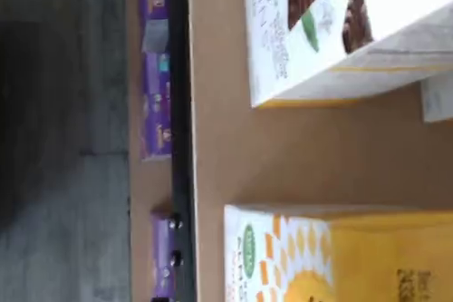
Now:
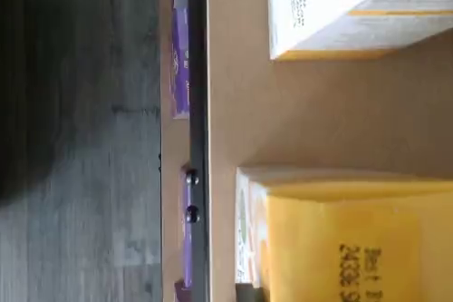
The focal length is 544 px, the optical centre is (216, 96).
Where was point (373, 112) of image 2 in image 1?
[348, 155]
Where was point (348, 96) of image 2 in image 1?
[324, 141]
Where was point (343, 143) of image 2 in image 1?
[322, 185]
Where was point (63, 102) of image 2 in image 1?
[29, 147]
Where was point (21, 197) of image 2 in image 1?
out of view
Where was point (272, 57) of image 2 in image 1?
[253, 105]
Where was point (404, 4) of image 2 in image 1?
[380, 62]
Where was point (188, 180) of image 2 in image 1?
[172, 224]
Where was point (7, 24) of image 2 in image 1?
out of view
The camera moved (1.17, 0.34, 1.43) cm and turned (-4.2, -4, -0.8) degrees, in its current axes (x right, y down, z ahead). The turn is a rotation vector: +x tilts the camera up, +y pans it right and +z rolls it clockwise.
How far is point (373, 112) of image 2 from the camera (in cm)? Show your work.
In image 1: (348, 155)
Lens distortion: small
With the camera's turn undone = (348, 155) rotated by (4.2, 4, 0.8) degrees = (388, 118)
Disparity in x = 388 - 373 = 15 px
Pixels from centre = 388 - 216 = 172 px
Depth = (focal length * move right - pixels from centre * move ahead) / disparity = (544 * 1.17 - 172 * 1.43) / 15 = (636.48 - 245.96) / 15 = 390.52 / 15 = 26.0 cm
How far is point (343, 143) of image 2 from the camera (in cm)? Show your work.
In image 1: (322, 185)
Lens distortion: small
With the camera's turn undone = (322, 185) rotated by (4.2, 4, 0.8) degrees = (360, 147)
Disparity in x = 360 - 343 = 17 px
Pixels from centre = 360 - 216 = 144 px
Depth = (focal length * move right - pixels from centre * move ahead) / disparity = (544 * 1.17 - 144 * 1.43) / 17 = (636.48 - 205.92) / 17 = 430.56 / 17 = 25.3 cm
